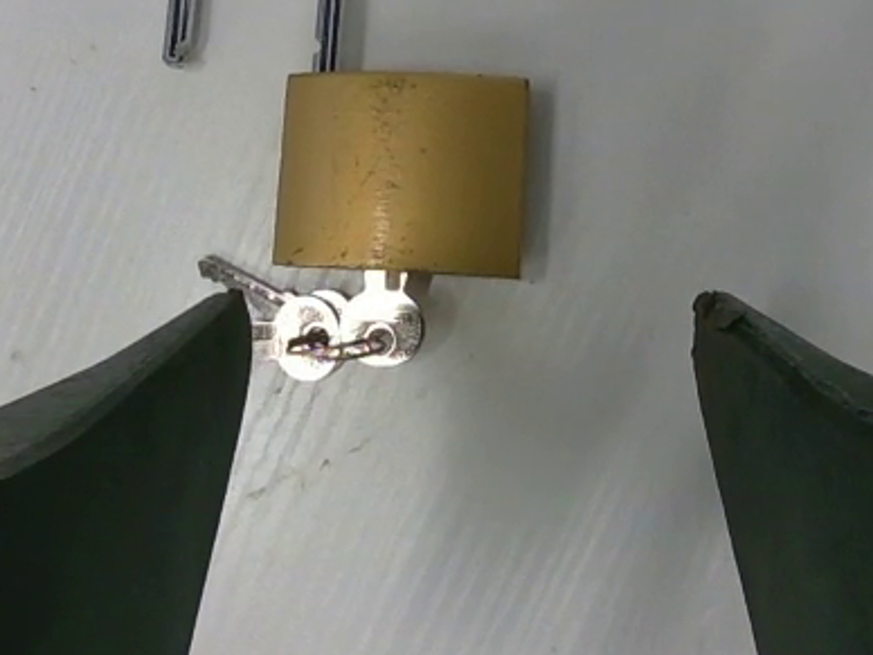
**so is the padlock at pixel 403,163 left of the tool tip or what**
yes

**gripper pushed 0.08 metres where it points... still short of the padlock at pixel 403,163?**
no

